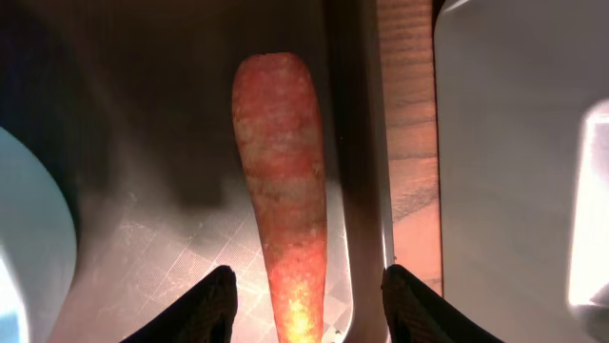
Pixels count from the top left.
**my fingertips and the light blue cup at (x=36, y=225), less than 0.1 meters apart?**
Yes

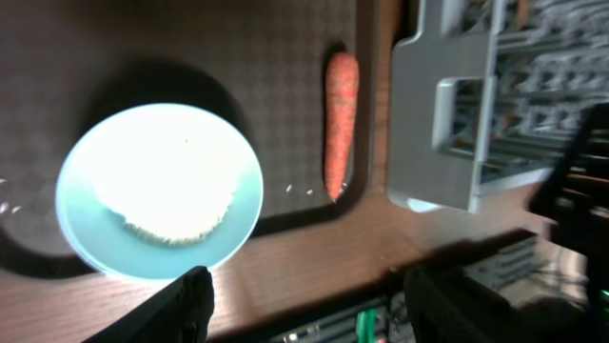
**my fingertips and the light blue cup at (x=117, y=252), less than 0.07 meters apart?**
No

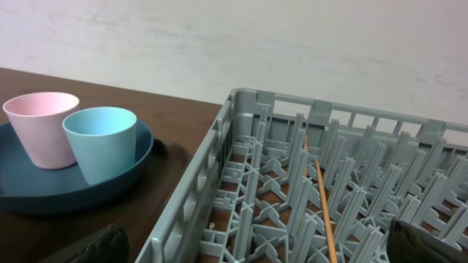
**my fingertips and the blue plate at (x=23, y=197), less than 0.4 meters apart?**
Yes

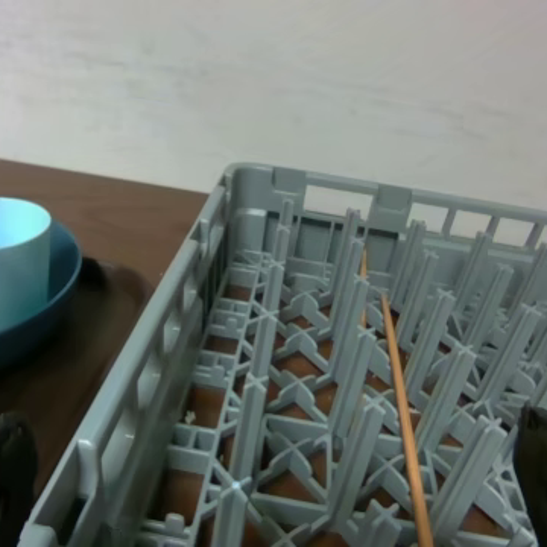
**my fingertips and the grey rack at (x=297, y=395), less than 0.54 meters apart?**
Yes

